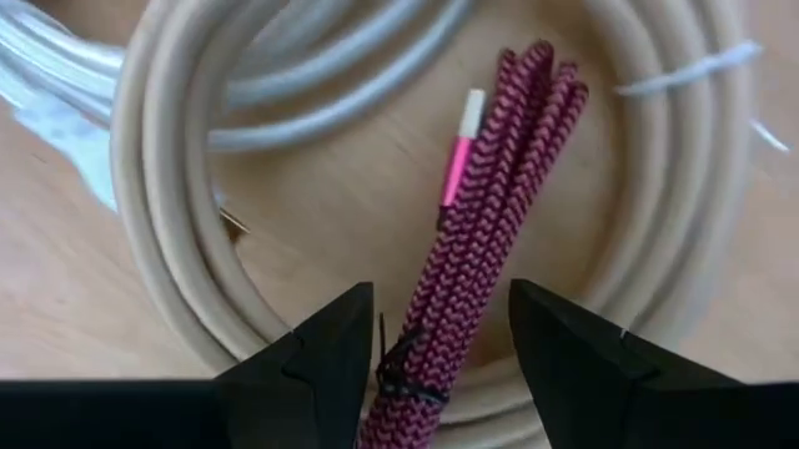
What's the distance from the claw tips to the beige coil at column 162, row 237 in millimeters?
70 mm
